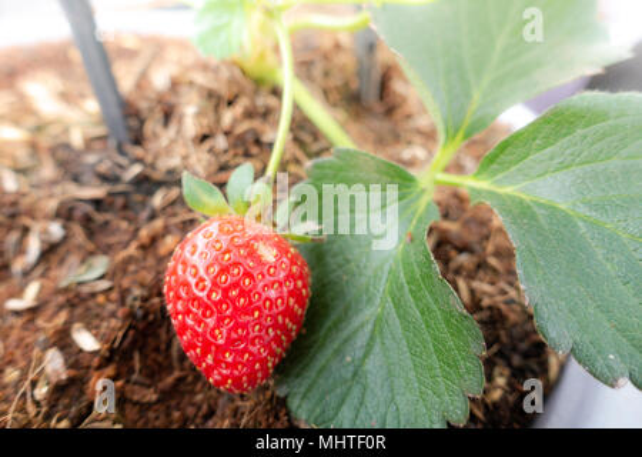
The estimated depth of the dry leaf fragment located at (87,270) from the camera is 7 inches.
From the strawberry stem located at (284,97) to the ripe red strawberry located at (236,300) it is 2 inches.
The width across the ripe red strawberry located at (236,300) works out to 1 inch.
